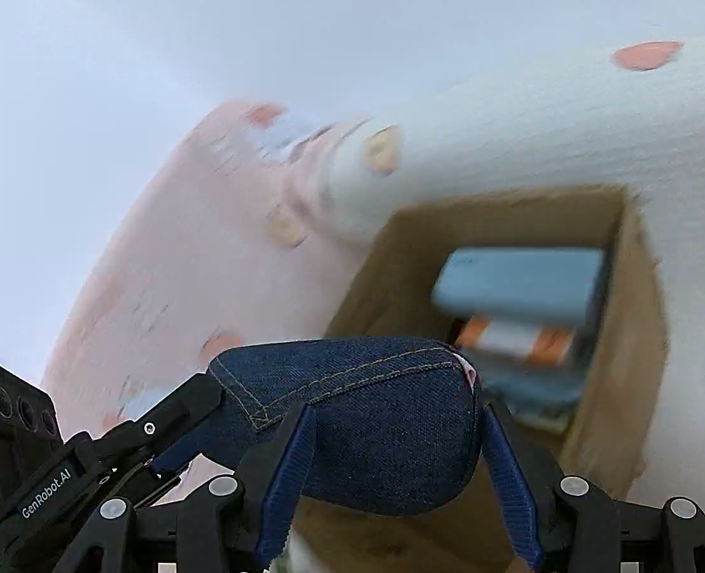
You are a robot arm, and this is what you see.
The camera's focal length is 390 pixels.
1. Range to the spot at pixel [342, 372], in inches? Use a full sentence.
Seen from the camera, the spot at pixel [342, 372] lies at a depth of 5.4in.
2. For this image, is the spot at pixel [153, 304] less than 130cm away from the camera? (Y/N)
Y
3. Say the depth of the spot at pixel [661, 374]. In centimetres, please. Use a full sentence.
From the viewpoint of this photo, the spot at pixel [661, 374] is 27.5cm away.
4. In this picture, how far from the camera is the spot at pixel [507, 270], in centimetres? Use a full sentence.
Relative to the camera, the spot at pixel [507, 270] sits at a depth of 32.7cm.
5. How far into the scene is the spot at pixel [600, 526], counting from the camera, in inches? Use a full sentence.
From where the picture was taken, the spot at pixel [600, 526] is about 2.2in away.
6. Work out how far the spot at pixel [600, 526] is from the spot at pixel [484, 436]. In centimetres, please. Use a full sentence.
As the crow flies, the spot at pixel [600, 526] to the spot at pixel [484, 436] is 5.5cm.
